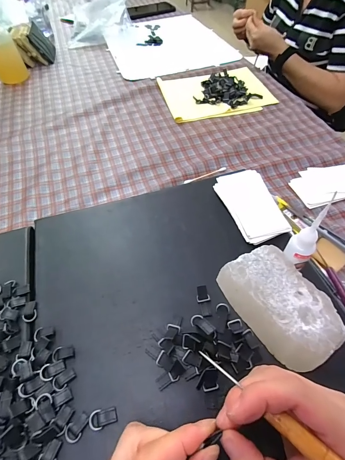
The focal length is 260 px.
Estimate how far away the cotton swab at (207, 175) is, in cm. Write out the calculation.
Endpoints: (183, 183), (226, 168)
Actual size ~ 7.2 cm
Apparent size = sqrt((226 - 183)**2 + (183 - 168)**2) = 46 px
Depth = focal length * actual size / apparent size = 260 * 7.2 / 46 = 40.7 cm
